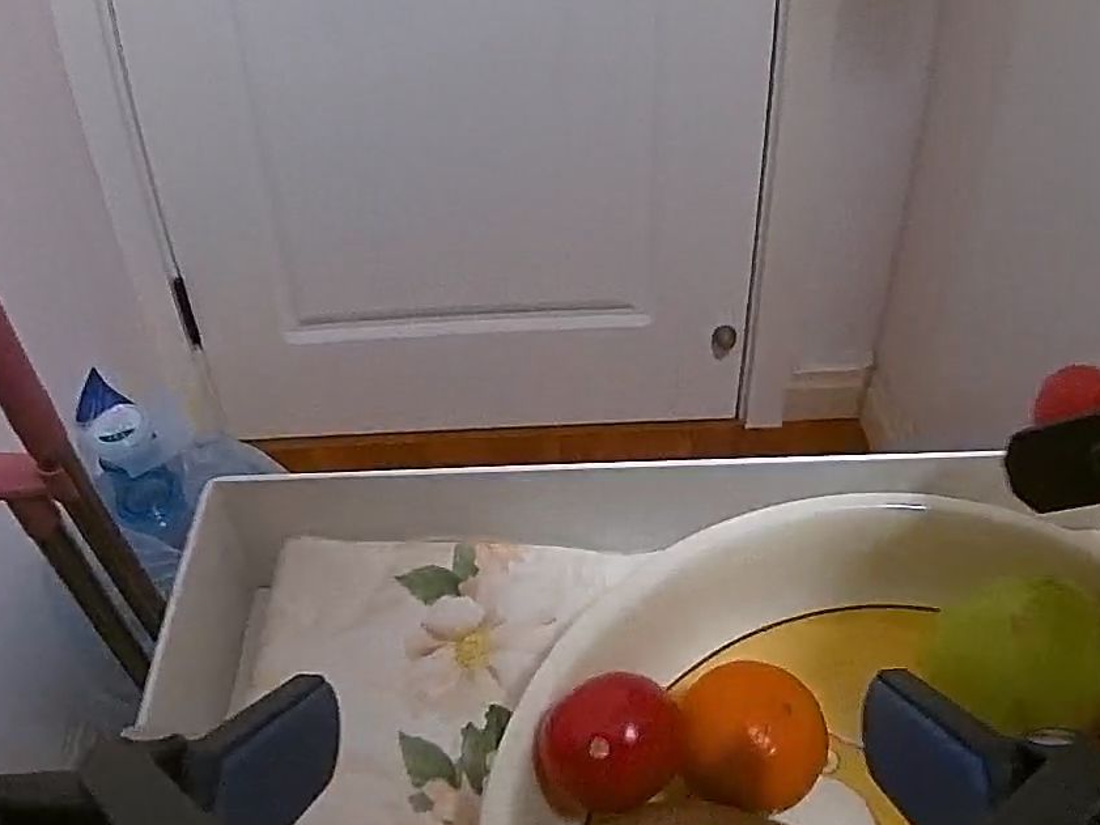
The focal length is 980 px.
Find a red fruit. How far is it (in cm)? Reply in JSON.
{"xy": [610, 740], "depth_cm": 19.1}
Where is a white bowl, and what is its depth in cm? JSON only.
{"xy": [603, 607], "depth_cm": 23.0}
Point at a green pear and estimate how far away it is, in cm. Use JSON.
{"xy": [1028, 654], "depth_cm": 19.9}
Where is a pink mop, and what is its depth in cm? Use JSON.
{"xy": [12, 368], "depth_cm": 32.9}
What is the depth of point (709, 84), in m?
1.054
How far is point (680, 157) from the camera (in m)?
1.120
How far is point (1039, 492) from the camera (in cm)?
16.5
